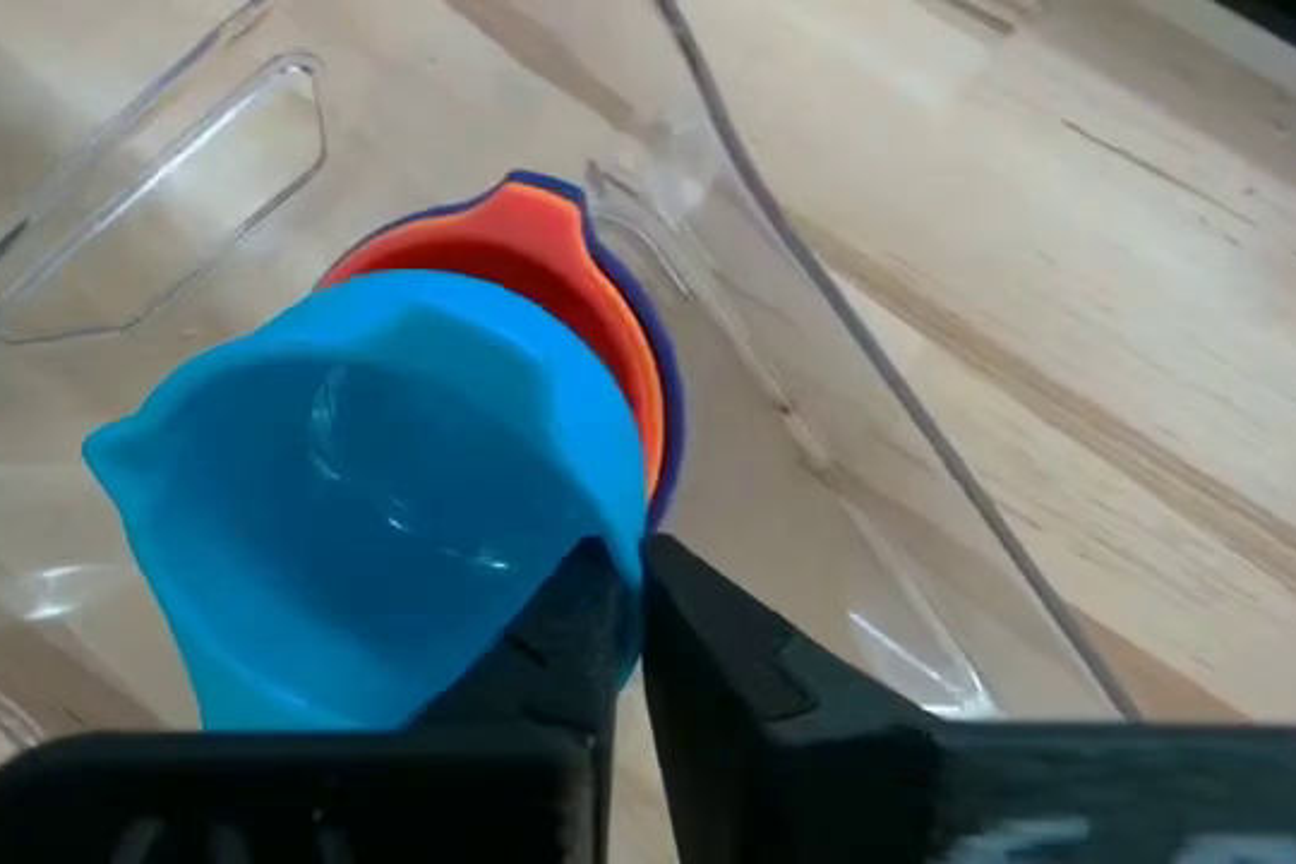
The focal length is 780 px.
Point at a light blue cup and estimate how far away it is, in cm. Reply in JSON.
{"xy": [363, 469], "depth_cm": 12.5}
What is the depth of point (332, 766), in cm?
3.5
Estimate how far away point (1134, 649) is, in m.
0.182
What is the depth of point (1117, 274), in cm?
18.0
